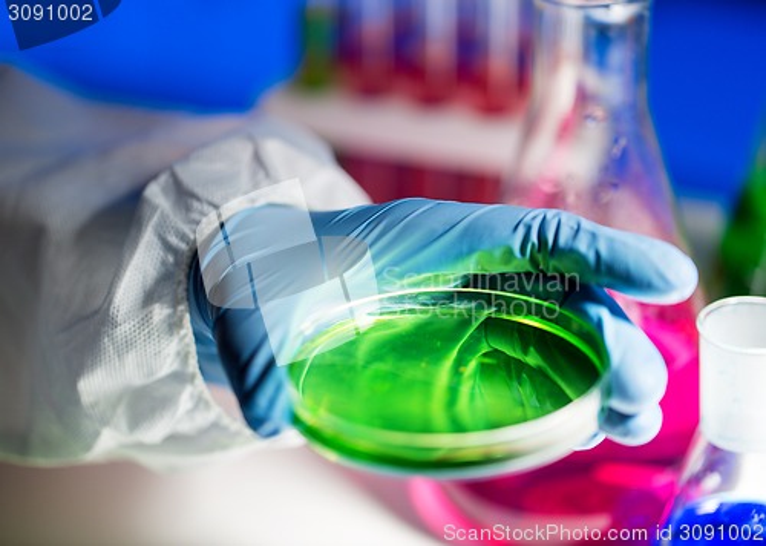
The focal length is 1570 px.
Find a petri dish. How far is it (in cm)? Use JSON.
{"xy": [448, 384], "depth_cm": 45.2}
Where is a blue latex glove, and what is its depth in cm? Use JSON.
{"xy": [457, 255], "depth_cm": 47.9}
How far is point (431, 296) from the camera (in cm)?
47.6
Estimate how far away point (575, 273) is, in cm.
46.8
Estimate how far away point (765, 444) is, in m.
0.481
